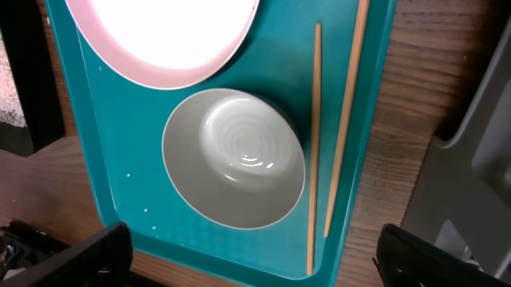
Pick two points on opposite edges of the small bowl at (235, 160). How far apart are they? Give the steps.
Physical size ≈ 11.3 cm
Edge pixels: (205, 216), (263, 100)
Apparent size = √((263 - 205)² + (216 - 100)²) = 130 px
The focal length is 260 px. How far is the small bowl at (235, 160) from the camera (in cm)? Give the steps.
Distance from the camera = focal length · physical size / apparent size = 260 · 11.3 / 130 = 22.6 cm
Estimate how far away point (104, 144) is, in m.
0.308
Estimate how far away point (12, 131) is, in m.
0.355
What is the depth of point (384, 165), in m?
0.212
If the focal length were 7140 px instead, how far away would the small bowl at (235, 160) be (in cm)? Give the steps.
Distance from the camera = focal length · physical size / apparent size = 7140 · 11.3 / 130 = 620.6 cm
